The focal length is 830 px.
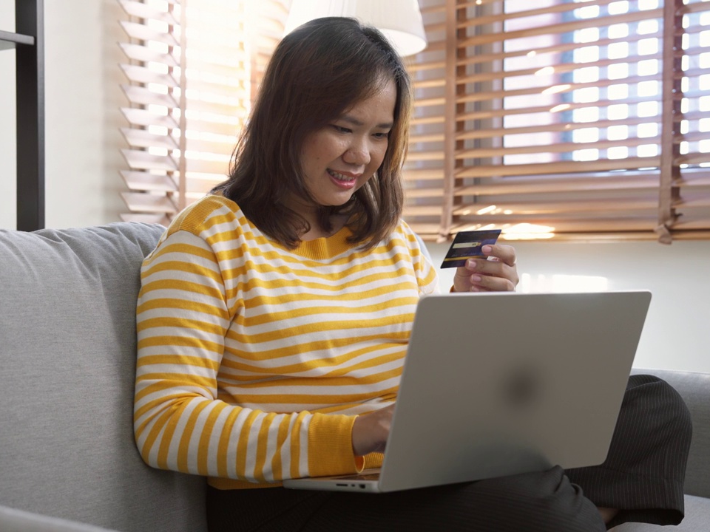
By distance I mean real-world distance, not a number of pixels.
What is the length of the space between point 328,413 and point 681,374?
77cm

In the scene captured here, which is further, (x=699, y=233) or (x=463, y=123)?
(x=463, y=123)

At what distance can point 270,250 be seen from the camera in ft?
3.93

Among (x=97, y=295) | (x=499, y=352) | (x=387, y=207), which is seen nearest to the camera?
(x=499, y=352)

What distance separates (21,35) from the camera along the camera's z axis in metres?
1.75

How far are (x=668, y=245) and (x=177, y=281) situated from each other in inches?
60.4

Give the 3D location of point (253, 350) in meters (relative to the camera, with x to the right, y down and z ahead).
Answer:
(-0.14, 0.11, 1.11)

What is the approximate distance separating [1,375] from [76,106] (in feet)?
4.33

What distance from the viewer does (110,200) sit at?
7.26ft

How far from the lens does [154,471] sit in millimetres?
1063

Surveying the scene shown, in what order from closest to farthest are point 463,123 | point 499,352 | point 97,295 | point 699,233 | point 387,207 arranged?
point 499,352, point 97,295, point 387,207, point 699,233, point 463,123

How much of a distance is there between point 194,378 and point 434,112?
1759 mm

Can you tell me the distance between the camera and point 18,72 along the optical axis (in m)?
1.83

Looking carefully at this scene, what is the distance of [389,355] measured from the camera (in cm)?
123

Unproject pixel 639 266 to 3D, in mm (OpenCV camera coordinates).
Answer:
(767, 1, 2224)

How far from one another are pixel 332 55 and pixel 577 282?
4.29 feet

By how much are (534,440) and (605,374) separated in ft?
0.39

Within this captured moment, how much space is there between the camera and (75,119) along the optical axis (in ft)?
6.90

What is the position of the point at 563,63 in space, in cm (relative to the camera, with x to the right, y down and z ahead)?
(60, -58, 238)

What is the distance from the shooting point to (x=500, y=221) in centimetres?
243

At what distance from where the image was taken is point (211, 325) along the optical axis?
1071 mm

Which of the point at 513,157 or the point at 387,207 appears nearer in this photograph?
the point at 387,207

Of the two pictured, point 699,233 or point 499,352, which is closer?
point 499,352
